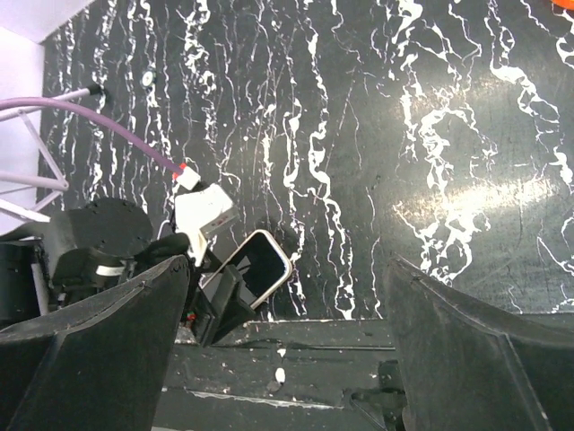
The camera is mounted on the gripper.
<question>How far must the end effector move forward until its tips are level with the phone? Answer in a sentence.</question>
<answer>Along the tool axis, the phone sits beyond the tool tip by 16.7 cm.</answer>
<question>Horizontal alignment with the phone requires moving which way, left or right? Answer in a sentence.</question>
<answer>The phone is positioned to the gripper's left.</answer>
